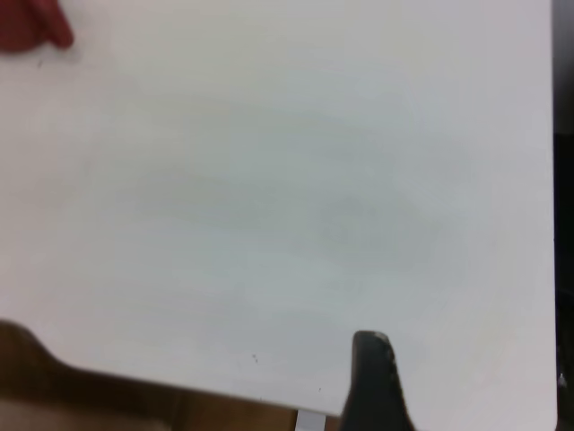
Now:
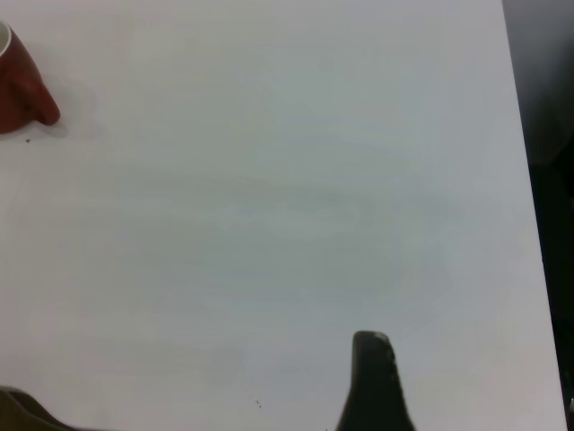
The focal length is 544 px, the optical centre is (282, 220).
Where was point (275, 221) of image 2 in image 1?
[288, 172]
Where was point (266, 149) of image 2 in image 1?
[286, 95]
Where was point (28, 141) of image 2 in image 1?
[40, 63]
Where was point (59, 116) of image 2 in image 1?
[74, 38]
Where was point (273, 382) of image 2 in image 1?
[271, 334]
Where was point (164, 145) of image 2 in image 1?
[181, 80]
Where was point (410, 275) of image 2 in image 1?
[419, 240]
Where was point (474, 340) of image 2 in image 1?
[475, 312]
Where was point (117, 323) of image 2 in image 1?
[121, 261]
